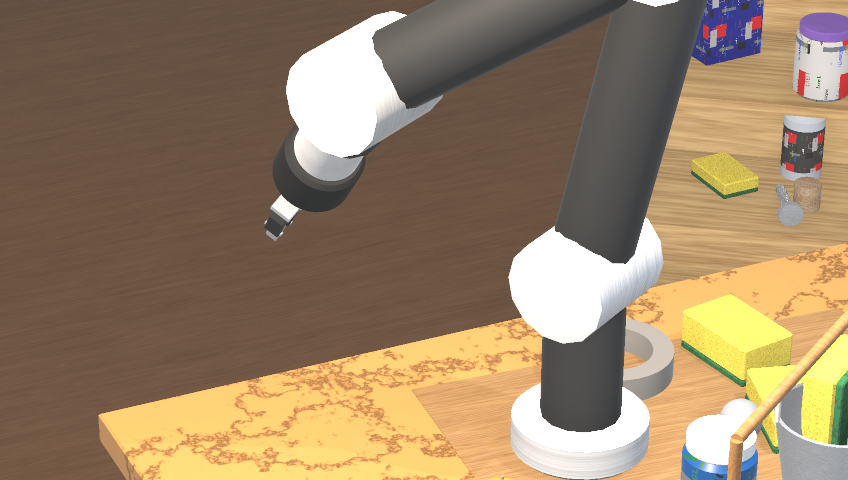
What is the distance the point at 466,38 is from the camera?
214.7 cm

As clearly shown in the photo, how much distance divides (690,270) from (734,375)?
2.013m

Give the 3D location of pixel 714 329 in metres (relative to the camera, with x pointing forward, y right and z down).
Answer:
(2.467, 0.262, 0.081)

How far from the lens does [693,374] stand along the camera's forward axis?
247.2 centimetres

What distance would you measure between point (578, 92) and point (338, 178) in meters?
2.806

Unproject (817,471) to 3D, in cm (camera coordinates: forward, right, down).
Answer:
(187.8, 27.0, 15.9)

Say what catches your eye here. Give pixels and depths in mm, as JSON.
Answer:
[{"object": "jar", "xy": [714, 449], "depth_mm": 2158}]

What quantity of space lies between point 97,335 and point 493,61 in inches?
87.79

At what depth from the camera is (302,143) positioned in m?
2.305

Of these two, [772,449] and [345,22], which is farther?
[345,22]

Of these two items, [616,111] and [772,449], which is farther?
[772,449]

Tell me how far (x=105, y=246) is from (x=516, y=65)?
1.017 meters

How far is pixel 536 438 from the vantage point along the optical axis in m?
2.314

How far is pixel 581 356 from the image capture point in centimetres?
228.4

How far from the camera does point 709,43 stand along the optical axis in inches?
161.98

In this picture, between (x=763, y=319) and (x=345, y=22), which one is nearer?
(x=763, y=319)

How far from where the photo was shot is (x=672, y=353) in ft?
8.061

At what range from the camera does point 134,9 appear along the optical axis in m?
5.420
